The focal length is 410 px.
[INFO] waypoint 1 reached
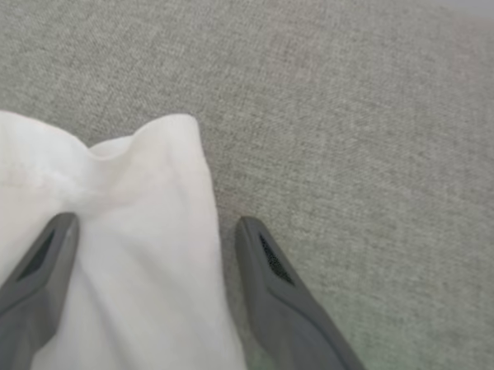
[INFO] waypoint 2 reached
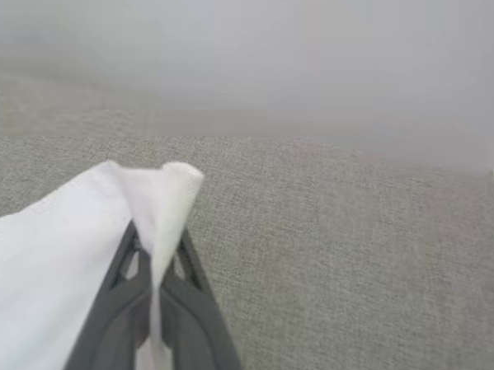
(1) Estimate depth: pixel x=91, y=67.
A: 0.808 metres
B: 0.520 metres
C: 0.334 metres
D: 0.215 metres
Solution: B
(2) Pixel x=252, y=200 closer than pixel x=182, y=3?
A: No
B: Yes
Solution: B
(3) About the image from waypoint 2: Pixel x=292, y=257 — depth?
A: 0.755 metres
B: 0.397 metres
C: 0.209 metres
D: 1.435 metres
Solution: C
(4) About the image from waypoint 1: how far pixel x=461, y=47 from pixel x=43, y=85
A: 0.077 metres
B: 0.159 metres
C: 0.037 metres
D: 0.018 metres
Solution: B
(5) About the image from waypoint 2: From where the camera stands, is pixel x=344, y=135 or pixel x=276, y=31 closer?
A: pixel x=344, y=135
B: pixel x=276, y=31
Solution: B
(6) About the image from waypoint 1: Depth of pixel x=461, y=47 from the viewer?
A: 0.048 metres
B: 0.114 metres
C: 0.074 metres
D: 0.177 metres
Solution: D
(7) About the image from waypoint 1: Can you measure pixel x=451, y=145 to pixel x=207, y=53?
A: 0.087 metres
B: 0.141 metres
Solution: A
